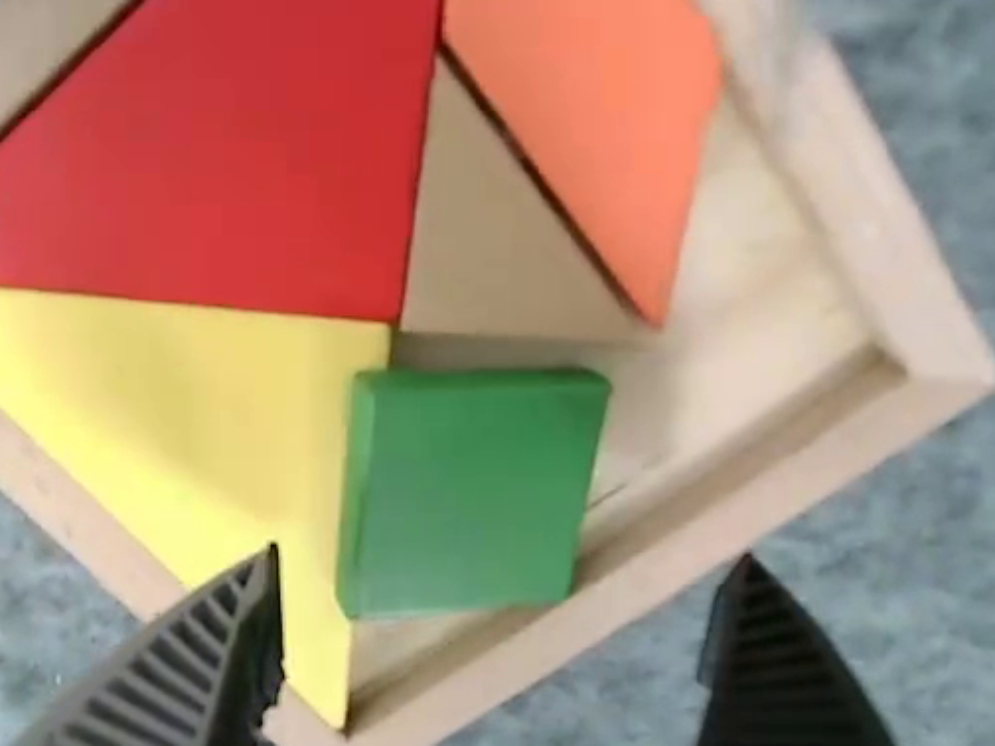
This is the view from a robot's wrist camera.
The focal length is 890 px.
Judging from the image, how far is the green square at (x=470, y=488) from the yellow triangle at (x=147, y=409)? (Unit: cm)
Approx. 4.8 cm
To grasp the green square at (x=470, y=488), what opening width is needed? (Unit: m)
Approx. 0.035 m
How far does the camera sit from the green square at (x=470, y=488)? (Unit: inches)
Approx. 5.0 in
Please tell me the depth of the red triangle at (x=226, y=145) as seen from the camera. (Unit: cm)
Approx. 11.4 cm
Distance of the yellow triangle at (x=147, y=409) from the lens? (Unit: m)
Approx. 0.128 m
